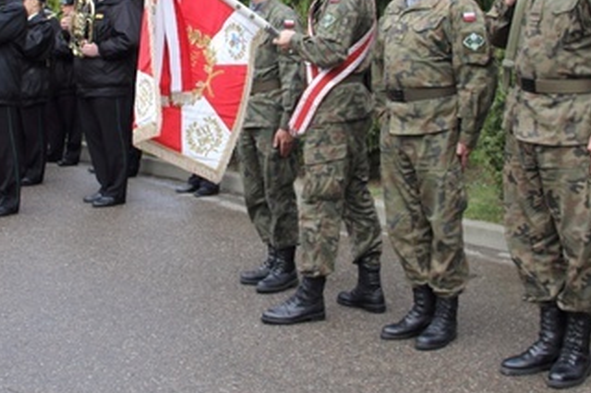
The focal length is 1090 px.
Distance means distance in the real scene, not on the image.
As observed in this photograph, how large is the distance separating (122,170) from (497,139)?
3454mm

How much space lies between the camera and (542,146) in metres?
4.82

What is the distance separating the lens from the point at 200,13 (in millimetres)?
6609

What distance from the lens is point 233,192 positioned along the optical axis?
9.93 meters

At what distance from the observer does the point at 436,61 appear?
5.29m

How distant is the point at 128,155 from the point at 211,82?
3883mm

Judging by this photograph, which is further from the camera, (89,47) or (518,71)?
(89,47)

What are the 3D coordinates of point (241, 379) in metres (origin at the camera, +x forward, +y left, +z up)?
(4.95, 0.25, -0.82)

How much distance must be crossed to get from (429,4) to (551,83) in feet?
2.65

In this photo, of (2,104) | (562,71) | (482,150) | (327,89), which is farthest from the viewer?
(2,104)

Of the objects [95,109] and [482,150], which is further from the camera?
[95,109]

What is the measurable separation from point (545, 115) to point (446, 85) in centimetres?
65

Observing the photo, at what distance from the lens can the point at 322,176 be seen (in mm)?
5761

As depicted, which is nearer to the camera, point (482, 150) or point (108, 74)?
point (482, 150)

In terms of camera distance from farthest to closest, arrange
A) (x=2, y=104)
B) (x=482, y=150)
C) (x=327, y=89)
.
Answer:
1. (x=2, y=104)
2. (x=482, y=150)
3. (x=327, y=89)

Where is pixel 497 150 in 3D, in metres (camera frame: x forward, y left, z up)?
(7.59, -1.40, 0.32)

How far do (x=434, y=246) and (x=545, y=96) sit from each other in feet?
3.24

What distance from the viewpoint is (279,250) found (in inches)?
257

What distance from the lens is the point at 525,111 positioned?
489 cm

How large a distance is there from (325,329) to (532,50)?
1.83 meters

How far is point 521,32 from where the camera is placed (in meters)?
4.89

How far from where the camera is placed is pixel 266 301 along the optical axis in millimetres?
6249

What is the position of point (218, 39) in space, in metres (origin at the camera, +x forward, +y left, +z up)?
(6.56, 0.47, 0.96)
